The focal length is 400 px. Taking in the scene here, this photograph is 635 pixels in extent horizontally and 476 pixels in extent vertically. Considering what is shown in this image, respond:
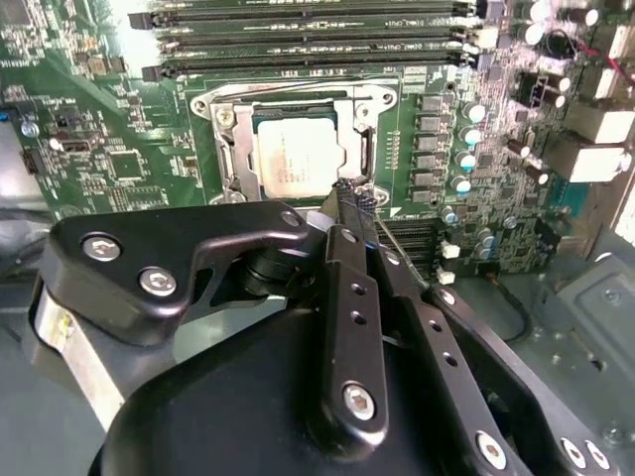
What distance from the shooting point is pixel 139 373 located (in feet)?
0.217

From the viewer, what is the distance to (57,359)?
0.254ft

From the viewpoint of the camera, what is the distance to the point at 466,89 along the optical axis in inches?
7.78

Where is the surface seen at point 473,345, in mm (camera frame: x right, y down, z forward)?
(41, 29, 103)

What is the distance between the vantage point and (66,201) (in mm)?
220

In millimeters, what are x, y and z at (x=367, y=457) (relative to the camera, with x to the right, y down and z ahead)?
(8, 35, 61)

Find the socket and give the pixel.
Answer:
(229, 160)

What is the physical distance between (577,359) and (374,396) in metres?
0.180

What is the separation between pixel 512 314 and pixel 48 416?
253 millimetres

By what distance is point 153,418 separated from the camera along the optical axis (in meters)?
0.053

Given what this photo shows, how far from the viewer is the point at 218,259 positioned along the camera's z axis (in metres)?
0.093

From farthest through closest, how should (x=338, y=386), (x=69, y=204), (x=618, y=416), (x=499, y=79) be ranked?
(x=69, y=204) > (x=499, y=79) > (x=618, y=416) > (x=338, y=386)

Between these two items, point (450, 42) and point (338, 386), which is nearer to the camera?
point (338, 386)

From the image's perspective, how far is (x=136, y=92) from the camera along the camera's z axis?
0.191 metres

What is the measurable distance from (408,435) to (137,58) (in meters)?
0.193

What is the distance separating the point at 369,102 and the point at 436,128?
3.7 cm

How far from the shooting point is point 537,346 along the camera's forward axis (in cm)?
21.3
